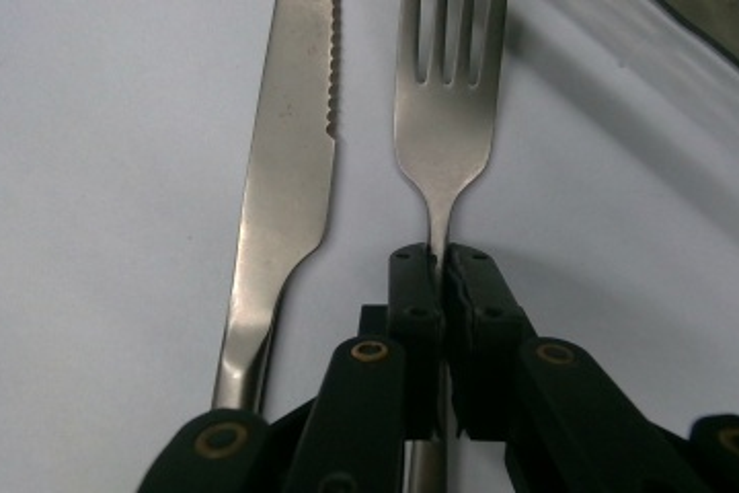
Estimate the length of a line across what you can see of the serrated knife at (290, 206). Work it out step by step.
Physical size ≈ 2.1 cm
Edge pixels: (242, 199), (327, 212)
Apparent size = √((327 - 242)² + (212 - 199)²) = 86 px
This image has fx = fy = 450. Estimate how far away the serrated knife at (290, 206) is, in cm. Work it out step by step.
Distance = focal length × physical size / apparent size = 450 × 2.1 / 86 = 11.0 cm
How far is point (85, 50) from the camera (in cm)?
10.8
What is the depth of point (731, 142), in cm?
10.3
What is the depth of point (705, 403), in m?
0.108
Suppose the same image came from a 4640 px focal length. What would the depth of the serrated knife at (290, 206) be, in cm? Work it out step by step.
Distance = focal length × physical size / apparent size = 4640 × 2.1 / 86 = 113.3 cm
